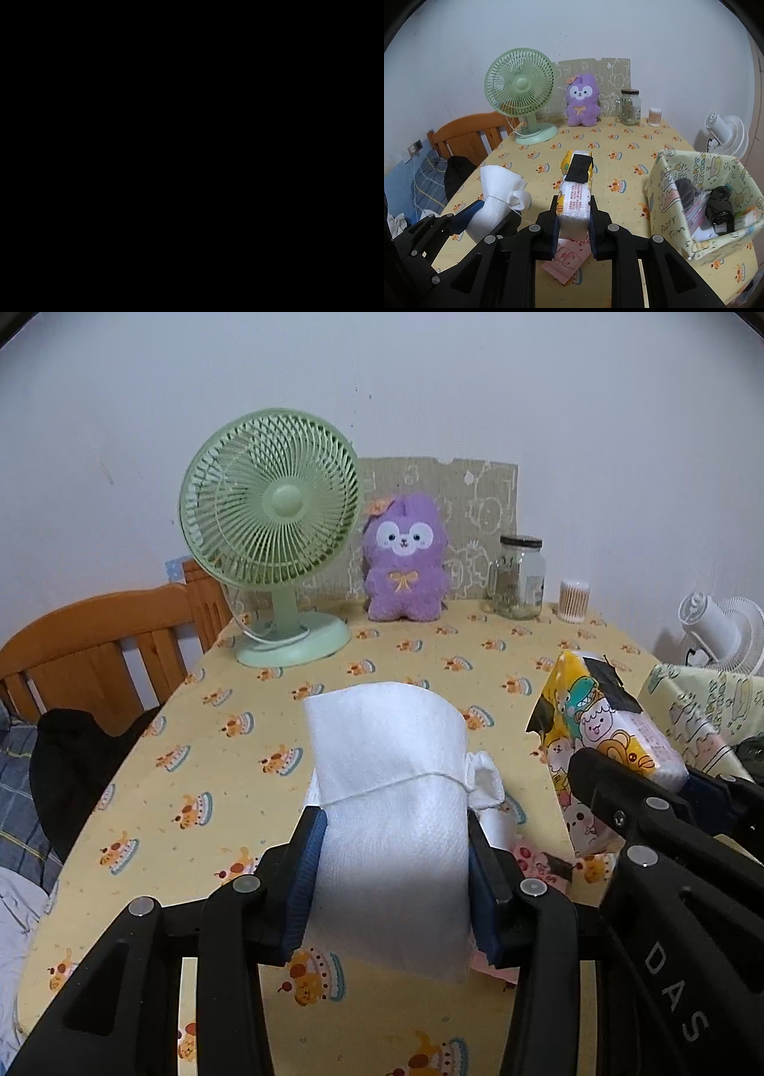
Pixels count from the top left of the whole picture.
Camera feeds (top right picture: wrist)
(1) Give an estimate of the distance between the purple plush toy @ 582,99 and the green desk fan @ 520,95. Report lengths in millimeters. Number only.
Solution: 252
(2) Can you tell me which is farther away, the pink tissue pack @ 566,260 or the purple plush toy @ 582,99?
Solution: purple plush toy
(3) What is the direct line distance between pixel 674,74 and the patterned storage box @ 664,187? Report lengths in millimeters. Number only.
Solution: 667
